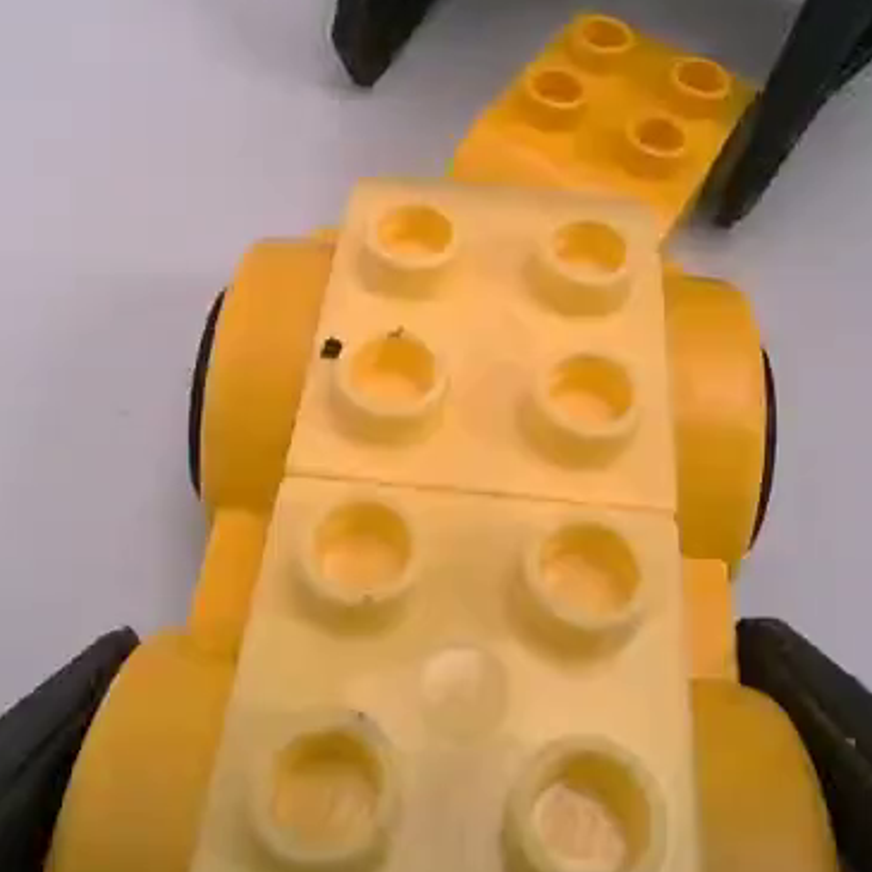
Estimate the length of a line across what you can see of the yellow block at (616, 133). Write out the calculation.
True span ~ 3.1 cm
Edges: (510, 87), (706, 172)
Span in pixels = sqrt((706 - 510)**2 + (172 - 87)**2) = 214 px
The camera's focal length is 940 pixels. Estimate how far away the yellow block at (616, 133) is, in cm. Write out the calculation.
Depth = focal length * true span / span in pixels = 940 * 3.1 / 214 = 13.6 cm
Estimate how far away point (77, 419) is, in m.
0.12
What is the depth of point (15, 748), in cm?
6.7
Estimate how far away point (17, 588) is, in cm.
10.7
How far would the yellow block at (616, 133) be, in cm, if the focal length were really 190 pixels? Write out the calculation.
Depth = focal length * true span / span in pixels = 190 * 3.1 / 214 = 2.8 cm
